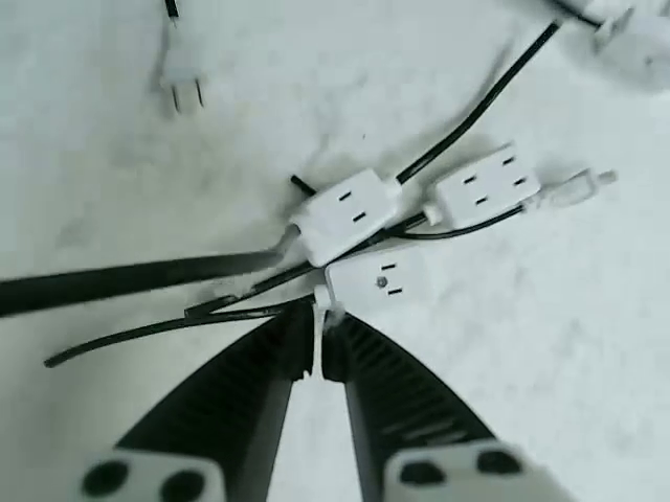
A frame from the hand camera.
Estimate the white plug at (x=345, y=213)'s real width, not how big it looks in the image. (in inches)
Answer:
1.2in.
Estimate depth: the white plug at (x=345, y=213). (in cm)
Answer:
23.6cm.
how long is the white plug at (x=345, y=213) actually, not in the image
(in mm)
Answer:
59mm.
